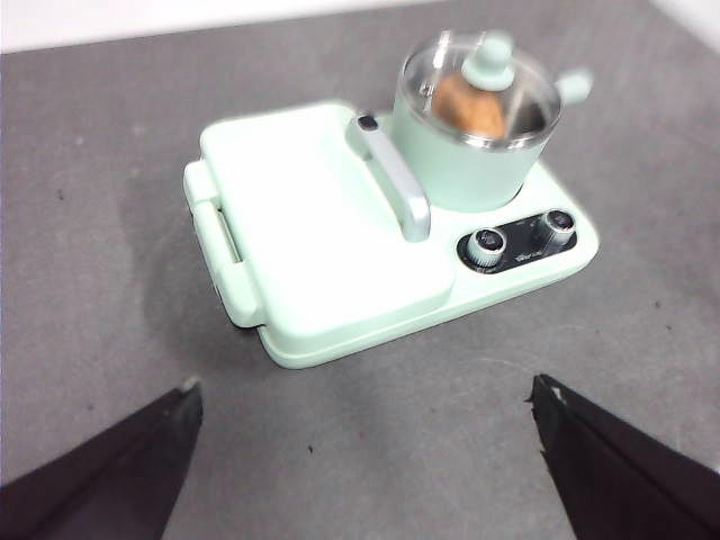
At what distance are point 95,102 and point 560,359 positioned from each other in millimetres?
600

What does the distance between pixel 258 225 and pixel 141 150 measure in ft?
0.801

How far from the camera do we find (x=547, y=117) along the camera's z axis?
1.567 feet

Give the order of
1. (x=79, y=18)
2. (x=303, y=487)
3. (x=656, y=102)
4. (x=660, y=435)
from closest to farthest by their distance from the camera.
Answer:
(x=303, y=487)
(x=660, y=435)
(x=79, y=18)
(x=656, y=102)

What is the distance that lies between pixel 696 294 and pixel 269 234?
46.0 centimetres

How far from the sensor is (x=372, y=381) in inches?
17.92

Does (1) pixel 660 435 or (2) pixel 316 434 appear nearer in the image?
(2) pixel 316 434

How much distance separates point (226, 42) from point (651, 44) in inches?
26.88

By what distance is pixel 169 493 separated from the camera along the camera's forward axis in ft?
0.351

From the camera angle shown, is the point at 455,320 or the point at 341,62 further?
the point at 341,62

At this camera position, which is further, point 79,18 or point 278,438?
point 79,18

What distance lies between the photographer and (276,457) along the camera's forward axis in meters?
0.409

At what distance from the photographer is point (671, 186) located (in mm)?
653

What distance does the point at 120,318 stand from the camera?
46.1 cm

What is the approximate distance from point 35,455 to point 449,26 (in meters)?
0.770

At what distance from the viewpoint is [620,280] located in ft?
1.821

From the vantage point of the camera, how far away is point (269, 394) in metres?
0.438

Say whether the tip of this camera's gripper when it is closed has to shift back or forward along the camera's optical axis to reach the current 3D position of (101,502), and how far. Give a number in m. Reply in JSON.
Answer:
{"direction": "back", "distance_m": 0.039}

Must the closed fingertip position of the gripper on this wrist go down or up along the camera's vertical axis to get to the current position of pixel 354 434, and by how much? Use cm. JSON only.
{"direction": "down", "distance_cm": 10.8}

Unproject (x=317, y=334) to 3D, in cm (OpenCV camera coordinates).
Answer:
(-3.9, 4.9, 38.8)

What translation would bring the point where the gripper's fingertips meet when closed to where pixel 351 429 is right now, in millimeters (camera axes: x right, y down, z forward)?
(-15, 104, 306)

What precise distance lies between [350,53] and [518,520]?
0.625 metres

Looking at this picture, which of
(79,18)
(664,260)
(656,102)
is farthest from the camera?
(656,102)

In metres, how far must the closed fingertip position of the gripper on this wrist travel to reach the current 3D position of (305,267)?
0.295

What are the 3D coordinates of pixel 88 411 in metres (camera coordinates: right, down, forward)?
(-0.225, 0.113, 0.412)

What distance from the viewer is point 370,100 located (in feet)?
2.232

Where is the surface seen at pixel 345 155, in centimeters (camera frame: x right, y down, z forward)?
(-2.2, -11.0, 49.1)
